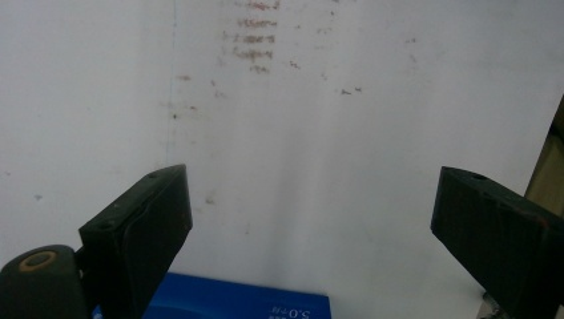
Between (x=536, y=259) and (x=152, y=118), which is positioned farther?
(x=152, y=118)

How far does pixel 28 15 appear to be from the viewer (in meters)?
0.221

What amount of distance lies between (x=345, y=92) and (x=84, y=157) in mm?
225

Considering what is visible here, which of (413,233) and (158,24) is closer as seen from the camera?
(158,24)

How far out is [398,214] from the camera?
0.245 meters

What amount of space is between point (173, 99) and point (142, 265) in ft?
0.613

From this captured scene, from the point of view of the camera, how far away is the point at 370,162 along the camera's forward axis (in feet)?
0.772

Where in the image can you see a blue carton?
(233, 303)

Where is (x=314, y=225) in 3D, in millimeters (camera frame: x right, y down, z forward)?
(28, 56, 250)

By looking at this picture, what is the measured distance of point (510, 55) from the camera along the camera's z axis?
0.697 ft

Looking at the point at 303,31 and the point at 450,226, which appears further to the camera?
the point at 303,31

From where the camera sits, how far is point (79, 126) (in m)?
0.240

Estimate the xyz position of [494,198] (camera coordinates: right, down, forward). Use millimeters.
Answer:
(52, 9, 70)

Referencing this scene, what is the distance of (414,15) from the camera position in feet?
0.686

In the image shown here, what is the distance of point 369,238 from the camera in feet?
0.822

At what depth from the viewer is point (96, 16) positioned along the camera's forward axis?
219 millimetres

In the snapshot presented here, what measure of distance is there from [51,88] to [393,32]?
27.3cm

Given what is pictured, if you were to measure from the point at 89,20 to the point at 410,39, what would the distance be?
243mm
